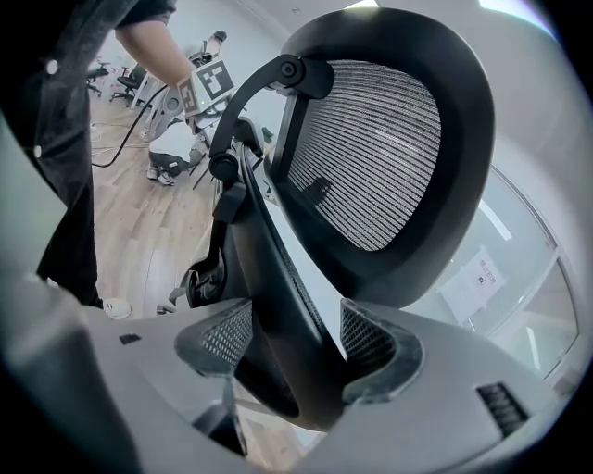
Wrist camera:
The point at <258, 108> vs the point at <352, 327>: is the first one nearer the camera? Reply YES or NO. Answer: NO
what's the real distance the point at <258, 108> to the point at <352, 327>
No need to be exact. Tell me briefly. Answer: It comes to 3.7m.
